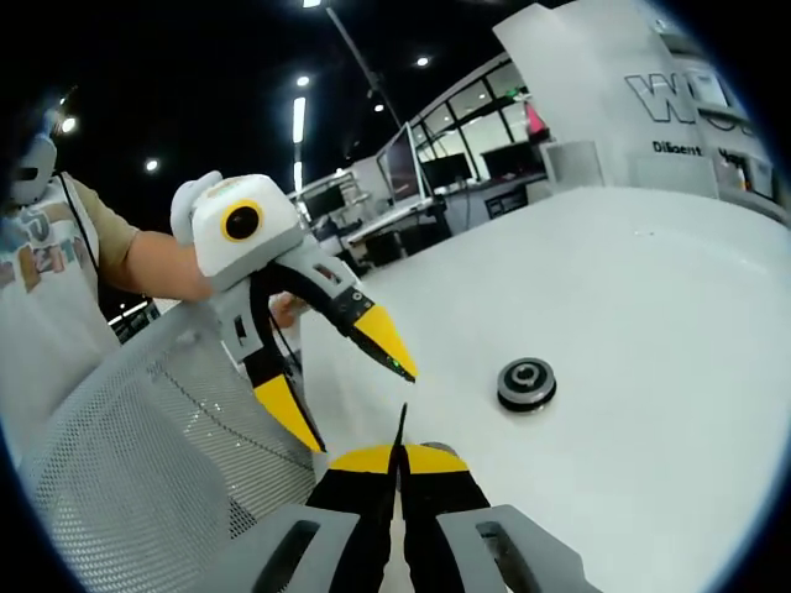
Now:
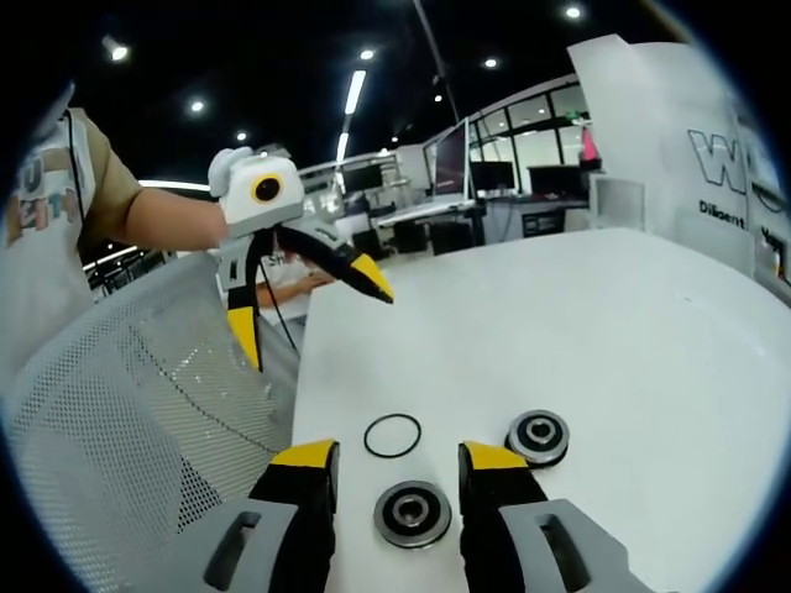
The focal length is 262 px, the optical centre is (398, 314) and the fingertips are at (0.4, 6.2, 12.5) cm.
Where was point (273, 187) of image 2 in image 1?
[250, 217]
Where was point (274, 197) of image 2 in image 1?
[255, 230]
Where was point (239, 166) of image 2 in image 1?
[202, 200]
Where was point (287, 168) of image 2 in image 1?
[264, 189]
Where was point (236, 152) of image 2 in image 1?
[197, 184]
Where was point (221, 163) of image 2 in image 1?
[182, 202]
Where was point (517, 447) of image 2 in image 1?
[506, 393]
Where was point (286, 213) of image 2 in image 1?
[276, 246]
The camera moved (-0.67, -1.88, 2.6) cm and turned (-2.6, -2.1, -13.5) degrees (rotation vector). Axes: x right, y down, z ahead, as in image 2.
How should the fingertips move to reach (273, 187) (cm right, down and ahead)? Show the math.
Same point in image 1: (250, 217)
Lens distortion: too large to triangulate
Estimated depth ~ 18.4 cm
Right of the camera ~ -10.5 cm
Down from the camera ~ -10.7 cm
Offset = (right, down, depth) - fingertips = (-10.5, -10.7, 18.4) - (0.4, 6.2, 12.5) = (-10.9, -16.9, 5.9) cm
Between the fingers? no
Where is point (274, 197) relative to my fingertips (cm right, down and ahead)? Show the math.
Same point in image 1: (255, 230)
Lens distortion: too large to triangulate
Estimated depth ~ 19.0 cm
Right of the camera ~ -10.5 cm
Down from the camera ~ -10.0 cm
Offset = (right, down, depth) - fingertips = (-10.5, -10.0, 19.0) - (0.4, 6.2, 12.5) = (-10.9, -16.2, 6.5) cm
Between the fingers? no
